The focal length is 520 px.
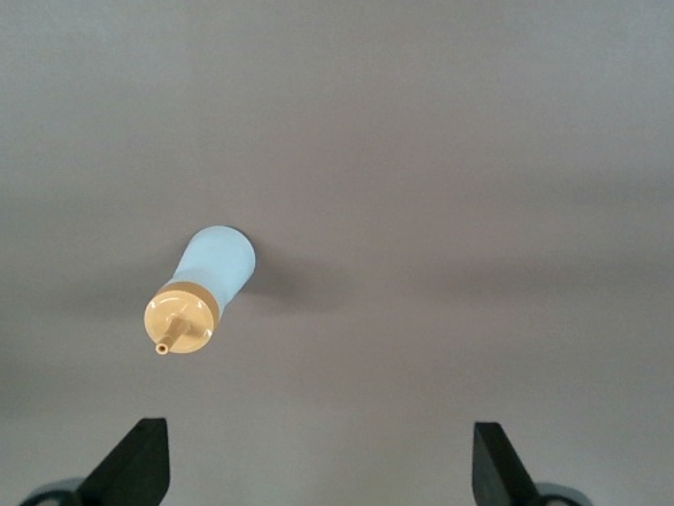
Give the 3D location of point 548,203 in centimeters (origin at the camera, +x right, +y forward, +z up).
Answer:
(21.6, 52.1, 5.1)

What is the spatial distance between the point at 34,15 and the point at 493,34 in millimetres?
424

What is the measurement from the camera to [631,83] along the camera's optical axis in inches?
18.97

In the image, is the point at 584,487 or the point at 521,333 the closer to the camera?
the point at 521,333

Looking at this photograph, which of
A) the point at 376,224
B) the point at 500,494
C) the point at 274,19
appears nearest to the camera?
the point at 500,494

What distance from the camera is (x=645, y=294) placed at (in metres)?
0.549

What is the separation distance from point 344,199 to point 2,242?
361 millimetres

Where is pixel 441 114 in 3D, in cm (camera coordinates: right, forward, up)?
(10.1, 49.8, 13.4)

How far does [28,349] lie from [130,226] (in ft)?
0.643

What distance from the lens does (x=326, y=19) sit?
0.474 meters

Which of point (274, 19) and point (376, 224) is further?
point (376, 224)

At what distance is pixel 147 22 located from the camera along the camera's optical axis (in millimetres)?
480

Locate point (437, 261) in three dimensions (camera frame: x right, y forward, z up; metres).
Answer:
(0.106, 0.544, -0.008)

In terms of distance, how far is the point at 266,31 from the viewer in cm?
47.9

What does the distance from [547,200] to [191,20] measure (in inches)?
15.21

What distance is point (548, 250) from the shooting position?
537 millimetres

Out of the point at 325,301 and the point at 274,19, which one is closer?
the point at 274,19

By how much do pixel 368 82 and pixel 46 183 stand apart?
33.9 cm

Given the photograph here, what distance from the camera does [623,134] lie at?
1.631 feet

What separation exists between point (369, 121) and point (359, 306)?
0.644 feet

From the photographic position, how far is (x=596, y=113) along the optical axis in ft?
1.613

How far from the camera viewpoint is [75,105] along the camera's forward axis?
0.507 meters

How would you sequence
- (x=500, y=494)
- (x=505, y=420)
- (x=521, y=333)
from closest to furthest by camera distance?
1. (x=500, y=494)
2. (x=521, y=333)
3. (x=505, y=420)
